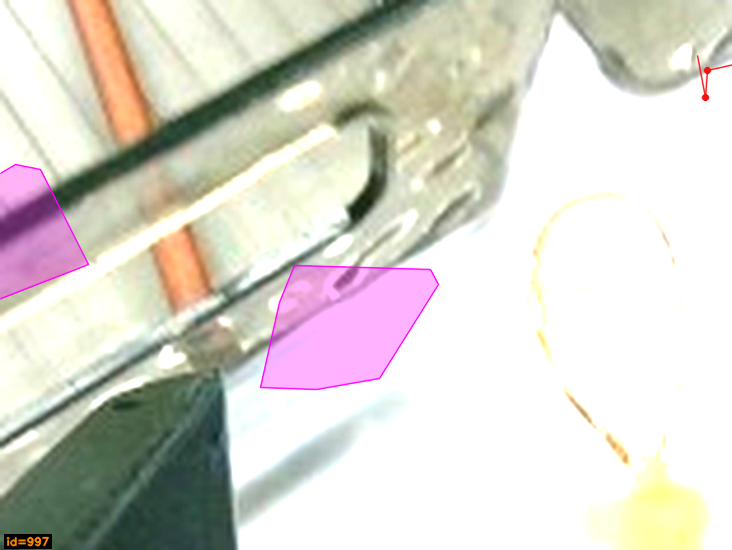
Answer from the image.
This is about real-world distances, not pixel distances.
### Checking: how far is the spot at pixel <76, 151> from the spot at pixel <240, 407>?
about 5.6 centimetres

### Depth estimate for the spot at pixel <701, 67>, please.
about 19.3 centimetres

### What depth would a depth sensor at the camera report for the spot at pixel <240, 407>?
about 17.7 centimetres

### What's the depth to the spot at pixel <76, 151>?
about 19.4 centimetres

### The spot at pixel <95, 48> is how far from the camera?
about 19.3 centimetres

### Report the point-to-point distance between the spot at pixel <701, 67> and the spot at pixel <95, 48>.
about 11.3 centimetres

